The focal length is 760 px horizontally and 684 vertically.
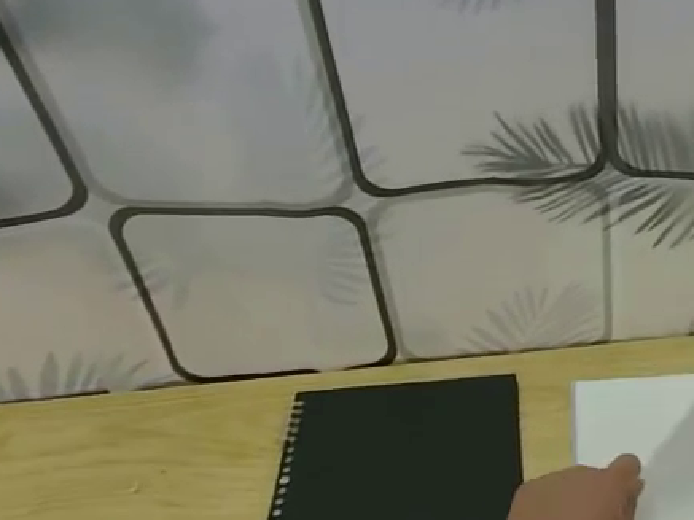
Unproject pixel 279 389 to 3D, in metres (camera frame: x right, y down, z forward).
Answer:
(-0.052, 0.122, 0.715)

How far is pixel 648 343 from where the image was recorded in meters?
0.660

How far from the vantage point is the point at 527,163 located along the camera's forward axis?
580mm

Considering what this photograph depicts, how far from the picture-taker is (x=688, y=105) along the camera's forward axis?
52.5 centimetres

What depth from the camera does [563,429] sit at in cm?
60.3

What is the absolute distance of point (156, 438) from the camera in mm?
704

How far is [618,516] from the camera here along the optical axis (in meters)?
0.457

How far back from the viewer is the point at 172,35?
1.810ft

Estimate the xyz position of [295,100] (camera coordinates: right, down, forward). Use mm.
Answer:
(-34, -121, 559)

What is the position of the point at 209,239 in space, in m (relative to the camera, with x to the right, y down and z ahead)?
(-0.100, -0.018, 0.663)

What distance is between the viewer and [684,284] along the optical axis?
0.619 metres

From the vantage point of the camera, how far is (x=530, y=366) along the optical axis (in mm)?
667
